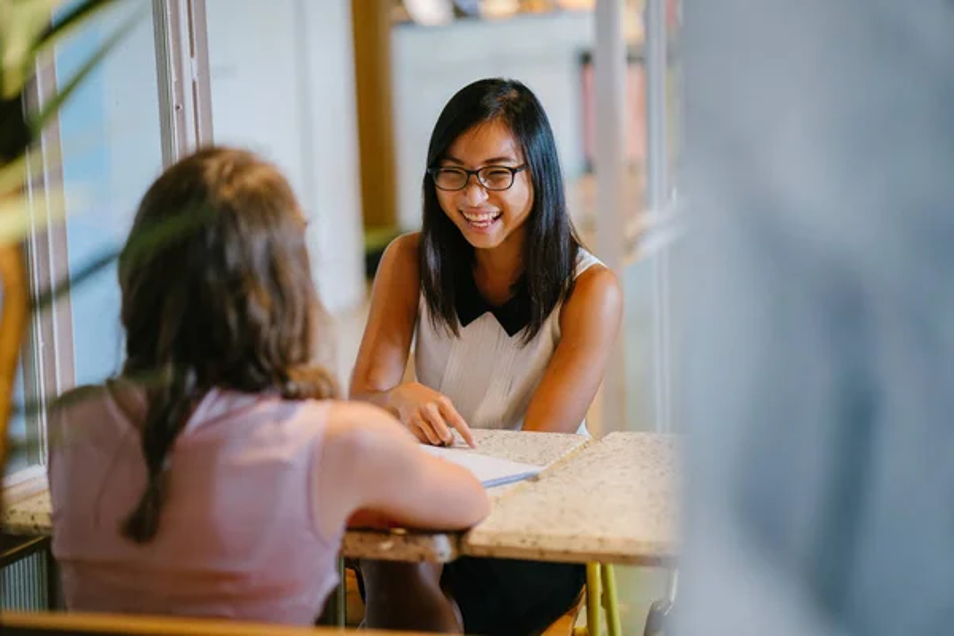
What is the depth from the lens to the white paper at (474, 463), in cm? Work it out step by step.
Edge pixels: (421, 446), (537, 475)
True size across the line of sight ≈ 14.4 cm
Apparent size = √((537 − 421)² + (475 − 446)²) = 120 px
Focal length ≈ 2140 px
Distance from the camera = focal length × true size ÷ apparent size = 2140 × 14.4 ÷ 120 = 256.8 cm
